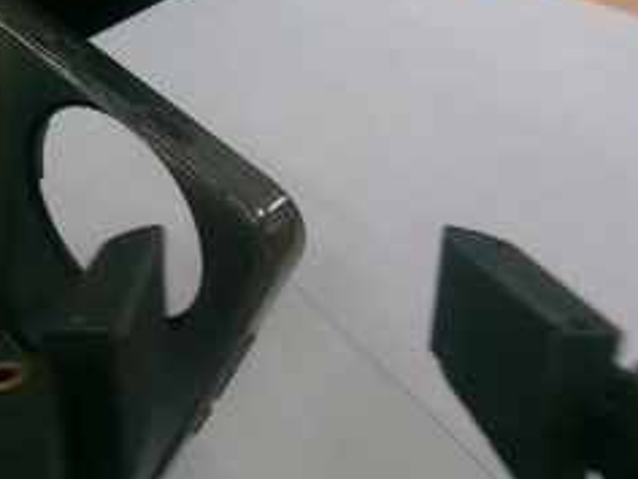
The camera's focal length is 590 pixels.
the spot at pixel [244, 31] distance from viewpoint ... 0.456 m.
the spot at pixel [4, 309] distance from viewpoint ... 0.165 m.
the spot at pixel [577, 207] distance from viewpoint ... 0.313 m.
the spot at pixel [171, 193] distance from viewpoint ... 0.349 m.
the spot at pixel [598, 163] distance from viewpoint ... 0.331 m.
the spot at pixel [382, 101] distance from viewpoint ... 0.384 m.
